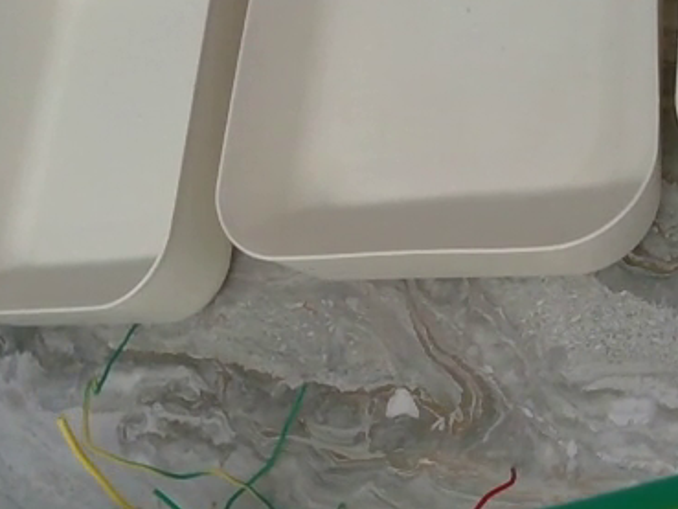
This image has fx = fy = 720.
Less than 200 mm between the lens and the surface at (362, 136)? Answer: No
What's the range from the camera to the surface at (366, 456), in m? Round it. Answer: Roughly 0.43 m.
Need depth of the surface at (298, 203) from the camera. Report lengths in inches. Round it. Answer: Maybe 20 in.
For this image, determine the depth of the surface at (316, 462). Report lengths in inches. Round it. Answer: 17 in.
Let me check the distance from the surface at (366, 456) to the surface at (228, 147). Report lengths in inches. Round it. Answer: I'd say 8 in.
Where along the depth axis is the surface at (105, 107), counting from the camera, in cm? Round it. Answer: Approximately 64 cm.
